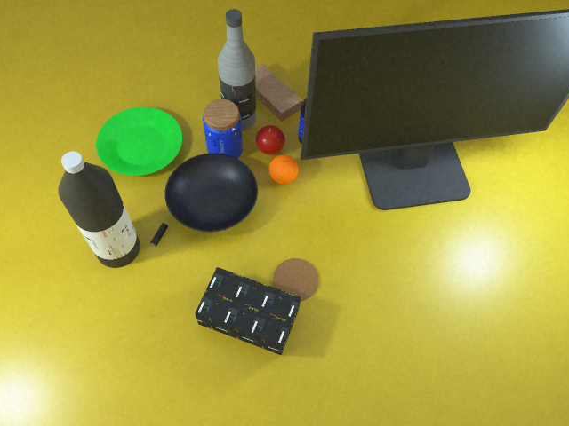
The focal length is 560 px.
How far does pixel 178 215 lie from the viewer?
112.8 centimetres

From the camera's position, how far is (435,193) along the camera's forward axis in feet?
3.92

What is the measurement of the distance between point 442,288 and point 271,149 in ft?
1.50

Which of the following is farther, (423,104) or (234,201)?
(234,201)

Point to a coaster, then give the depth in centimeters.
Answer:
(296,278), 109.5 centimeters

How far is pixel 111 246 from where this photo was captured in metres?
1.02

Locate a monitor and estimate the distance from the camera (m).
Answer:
[444, 92], 0.993 m

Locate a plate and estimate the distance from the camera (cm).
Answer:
(139, 141), 124.3 cm

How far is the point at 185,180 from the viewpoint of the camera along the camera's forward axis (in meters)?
1.18

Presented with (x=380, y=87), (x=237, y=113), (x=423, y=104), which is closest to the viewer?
(x=380, y=87)

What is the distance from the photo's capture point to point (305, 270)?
1.10m

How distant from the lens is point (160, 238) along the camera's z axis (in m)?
1.12

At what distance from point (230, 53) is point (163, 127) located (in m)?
0.27

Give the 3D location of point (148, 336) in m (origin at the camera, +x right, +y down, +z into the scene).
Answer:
(-0.253, 0.230, 1.033)

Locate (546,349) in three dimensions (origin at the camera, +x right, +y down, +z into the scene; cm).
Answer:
(49.5, 25.8, 104.6)

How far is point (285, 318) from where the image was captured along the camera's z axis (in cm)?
99.3

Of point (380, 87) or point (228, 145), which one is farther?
point (228, 145)

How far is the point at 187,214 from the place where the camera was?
1.15 metres

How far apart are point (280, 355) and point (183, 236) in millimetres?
313

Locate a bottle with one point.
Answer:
[98, 211]

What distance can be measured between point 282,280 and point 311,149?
26.2cm
